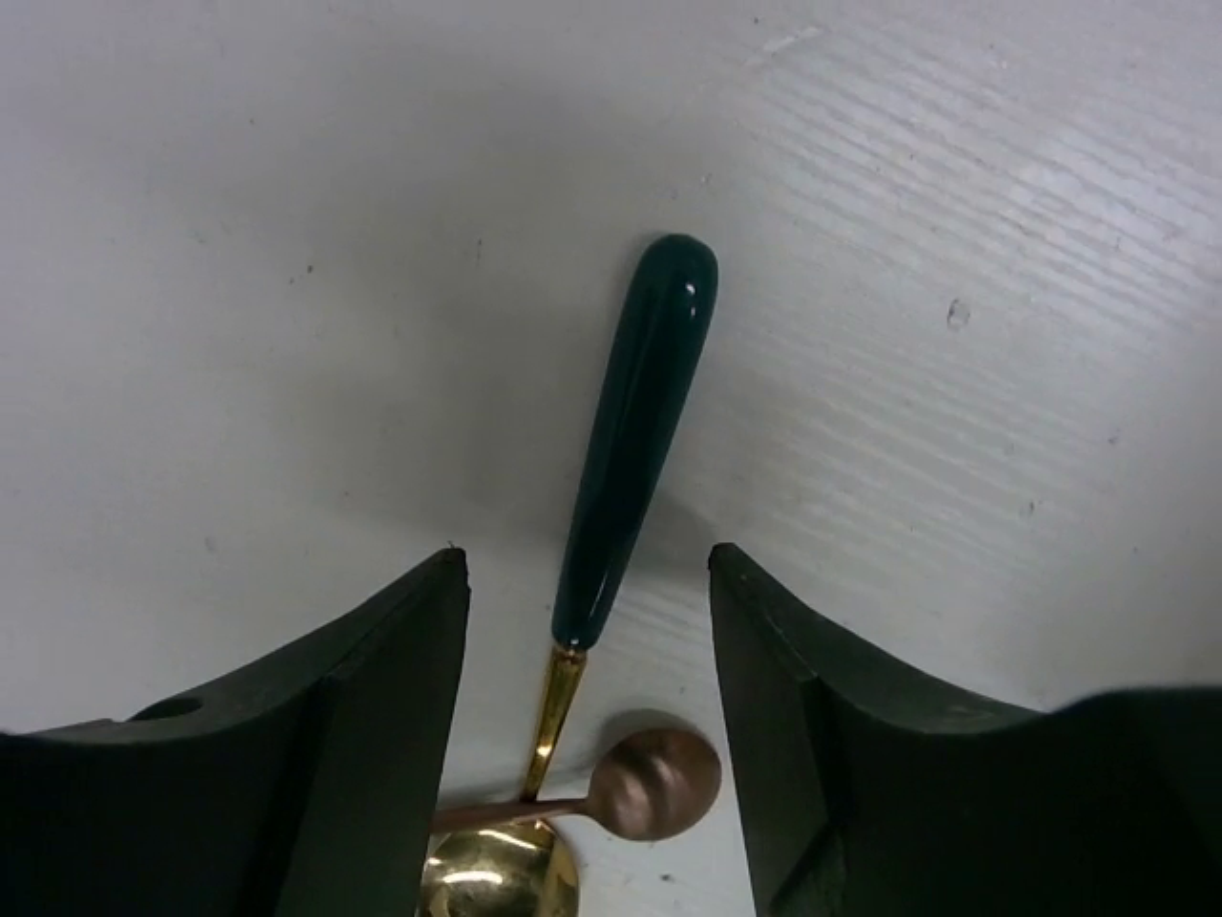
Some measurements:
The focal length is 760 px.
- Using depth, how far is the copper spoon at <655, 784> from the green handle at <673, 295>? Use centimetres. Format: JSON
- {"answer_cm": 10.8}
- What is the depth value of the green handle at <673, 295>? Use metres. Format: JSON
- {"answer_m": 0.130}
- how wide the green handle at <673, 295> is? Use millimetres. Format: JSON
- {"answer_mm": 14}
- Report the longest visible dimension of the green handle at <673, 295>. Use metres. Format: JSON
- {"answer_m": 0.086}
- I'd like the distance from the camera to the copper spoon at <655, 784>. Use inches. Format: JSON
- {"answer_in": 6.6}
